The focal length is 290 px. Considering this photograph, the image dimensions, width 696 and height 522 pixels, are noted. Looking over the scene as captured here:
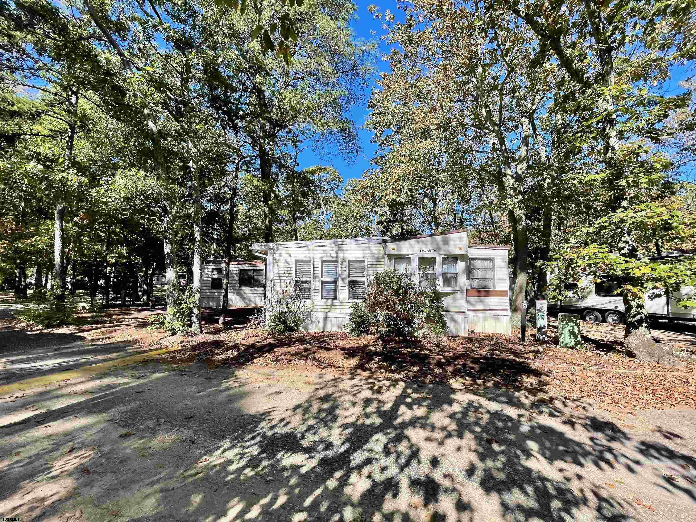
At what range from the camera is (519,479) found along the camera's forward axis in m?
2.80

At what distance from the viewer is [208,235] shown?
1630 centimetres

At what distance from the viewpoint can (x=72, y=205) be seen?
1112 cm

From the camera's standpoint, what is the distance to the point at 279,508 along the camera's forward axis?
2400 mm

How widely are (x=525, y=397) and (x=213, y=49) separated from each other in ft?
40.9

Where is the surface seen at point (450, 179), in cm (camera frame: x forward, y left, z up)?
(1155, -405, 321)

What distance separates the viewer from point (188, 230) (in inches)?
434

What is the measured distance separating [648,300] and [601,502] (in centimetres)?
1380

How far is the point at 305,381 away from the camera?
5668 millimetres

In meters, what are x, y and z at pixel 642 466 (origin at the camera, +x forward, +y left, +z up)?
(3.04, -3.06, -2.13)

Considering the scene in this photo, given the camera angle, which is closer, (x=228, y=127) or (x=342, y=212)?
(x=228, y=127)

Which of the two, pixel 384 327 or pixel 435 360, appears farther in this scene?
pixel 384 327

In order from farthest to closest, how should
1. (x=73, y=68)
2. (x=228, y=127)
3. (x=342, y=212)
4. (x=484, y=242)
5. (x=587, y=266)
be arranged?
(x=342, y=212), (x=484, y=242), (x=228, y=127), (x=73, y=68), (x=587, y=266)

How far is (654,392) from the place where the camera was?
4.96 m

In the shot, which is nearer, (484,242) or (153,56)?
(153,56)

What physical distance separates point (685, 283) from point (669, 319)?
9715mm

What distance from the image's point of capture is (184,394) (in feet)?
16.3

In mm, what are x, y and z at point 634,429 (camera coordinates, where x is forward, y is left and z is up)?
(3801, -3710, -2186)

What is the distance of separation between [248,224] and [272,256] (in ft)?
47.6

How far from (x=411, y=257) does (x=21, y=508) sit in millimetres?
9350

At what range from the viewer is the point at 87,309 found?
14.9m

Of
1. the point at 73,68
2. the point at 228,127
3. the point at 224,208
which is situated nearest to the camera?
the point at 73,68

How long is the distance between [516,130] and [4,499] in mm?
16234
